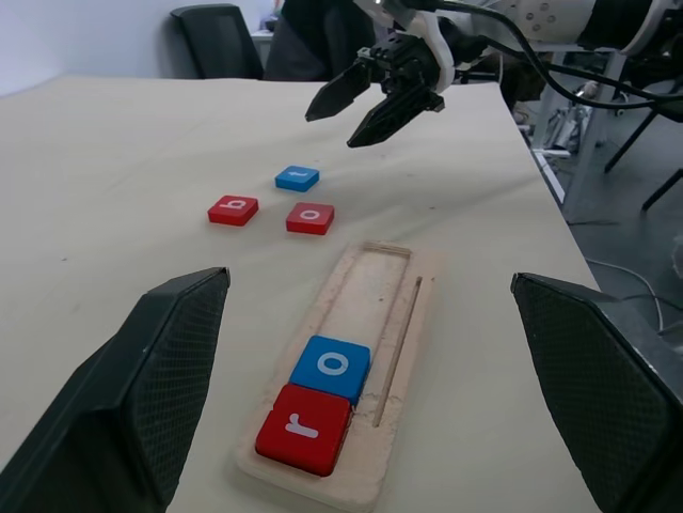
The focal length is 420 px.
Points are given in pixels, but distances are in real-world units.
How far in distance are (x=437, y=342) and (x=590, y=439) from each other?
0.493ft

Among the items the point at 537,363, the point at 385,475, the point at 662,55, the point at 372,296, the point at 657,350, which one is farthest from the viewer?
the point at 662,55

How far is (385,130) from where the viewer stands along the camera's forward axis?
0.340 metres

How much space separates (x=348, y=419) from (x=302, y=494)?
0.032 metres

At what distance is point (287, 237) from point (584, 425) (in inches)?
9.84

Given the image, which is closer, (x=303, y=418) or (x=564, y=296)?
(x=564, y=296)

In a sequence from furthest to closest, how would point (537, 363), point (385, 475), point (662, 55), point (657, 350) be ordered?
point (662, 55), point (385, 475), point (537, 363), point (657, 350)

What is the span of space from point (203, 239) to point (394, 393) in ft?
0.616

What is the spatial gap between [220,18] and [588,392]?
1.374 metres

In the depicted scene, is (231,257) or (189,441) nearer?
(189,441)

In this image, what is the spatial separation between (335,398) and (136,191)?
0.954ft

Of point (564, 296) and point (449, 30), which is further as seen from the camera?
point (449, 30)

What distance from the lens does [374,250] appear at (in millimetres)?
281

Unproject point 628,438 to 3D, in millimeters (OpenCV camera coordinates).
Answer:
(44, 27, 63)

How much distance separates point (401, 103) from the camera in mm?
325

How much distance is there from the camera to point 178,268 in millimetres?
274

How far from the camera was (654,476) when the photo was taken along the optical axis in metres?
0.059

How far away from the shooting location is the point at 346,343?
0.645 ft

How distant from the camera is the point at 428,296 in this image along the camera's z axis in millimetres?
240

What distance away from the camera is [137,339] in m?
0.065

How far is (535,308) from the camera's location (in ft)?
0.300

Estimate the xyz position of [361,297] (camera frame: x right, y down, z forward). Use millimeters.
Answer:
(12, 22, 241)

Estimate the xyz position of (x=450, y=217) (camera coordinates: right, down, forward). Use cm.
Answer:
(8.5, -3.2, 32.5)
